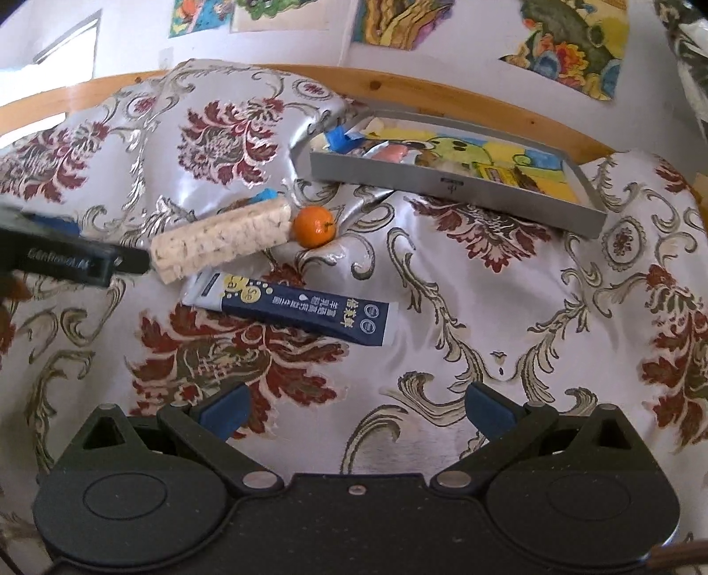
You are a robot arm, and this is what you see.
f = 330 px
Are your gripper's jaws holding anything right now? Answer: No, they're empty.
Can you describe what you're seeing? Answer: My open black gripper faces a table covered in ornate fabric, with a dark blue tube, a pale grainy bar, a small orange fruit and a shallow grey tray on it, and colourful pictures on the wall behind.
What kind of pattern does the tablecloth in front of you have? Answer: Dark red floral motifs and curling scrolls
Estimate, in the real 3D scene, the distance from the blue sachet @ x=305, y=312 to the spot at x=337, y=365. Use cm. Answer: 5.6
